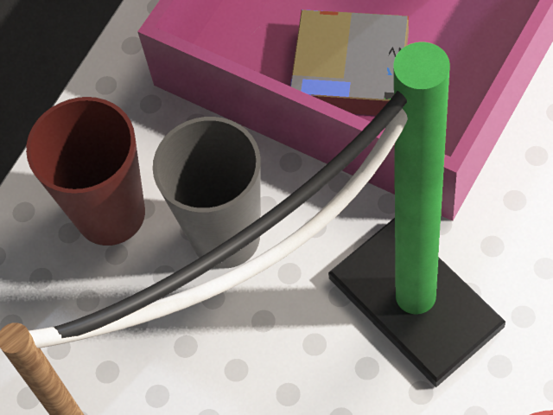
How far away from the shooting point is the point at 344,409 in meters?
0.932

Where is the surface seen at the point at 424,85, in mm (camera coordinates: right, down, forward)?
(74, -61, 680)

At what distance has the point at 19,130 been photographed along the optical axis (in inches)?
51.64

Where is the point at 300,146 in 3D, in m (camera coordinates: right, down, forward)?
(0.018, -0.046, 1.018)

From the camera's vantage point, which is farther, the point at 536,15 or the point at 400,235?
the point at 536,15

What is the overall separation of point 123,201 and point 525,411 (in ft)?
1.025

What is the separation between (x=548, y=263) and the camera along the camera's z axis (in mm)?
969

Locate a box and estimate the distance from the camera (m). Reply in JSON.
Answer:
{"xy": [348, 58], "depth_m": 1.027}

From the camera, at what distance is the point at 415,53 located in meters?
0.689

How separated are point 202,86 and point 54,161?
13.0 cm

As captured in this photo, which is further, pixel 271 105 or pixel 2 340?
pixel 271 105

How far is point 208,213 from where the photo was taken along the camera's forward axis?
88.3cm

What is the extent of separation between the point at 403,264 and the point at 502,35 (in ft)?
0.870

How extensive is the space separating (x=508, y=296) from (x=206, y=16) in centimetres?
32.9

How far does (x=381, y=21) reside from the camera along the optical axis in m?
1.040

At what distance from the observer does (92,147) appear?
0.982 m

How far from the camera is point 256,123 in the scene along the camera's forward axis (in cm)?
102.4

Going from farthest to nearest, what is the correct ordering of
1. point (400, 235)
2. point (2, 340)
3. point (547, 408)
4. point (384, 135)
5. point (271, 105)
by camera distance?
point (271, 105)
point (547, 408)
point (400, 235)
point (384, 135)
point (2, 340)
